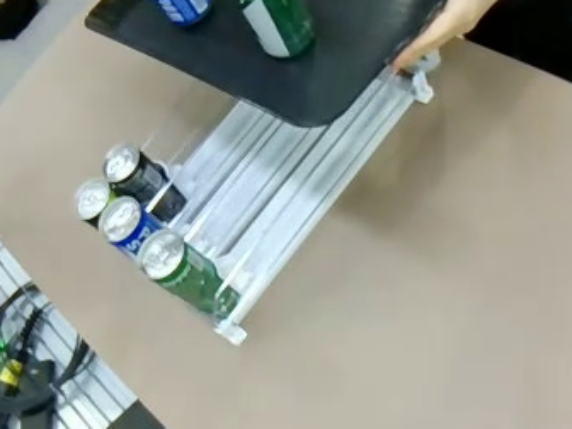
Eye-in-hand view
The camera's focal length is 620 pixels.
Question: between the point at (390,0) and the point at (416,148) which is further from camera
Answer: The point at (416,148)

Question: Ranking the point at (326,288) and the point at (559,370) by distance from the camera, which comes out farther?
Answer: The point at (326,288)

Question: distance camera the point at (351,176)
In meters, please.
Answer: 0.715 meters

Question: How much distance lies between the point at (235,43) and the point at (390,339), point to point, in meters?
Answer: 0.344 meters

Question: How far does the point at (390,339) lie from the point of view of this shot, in meters?
Answer: 0.615 meters

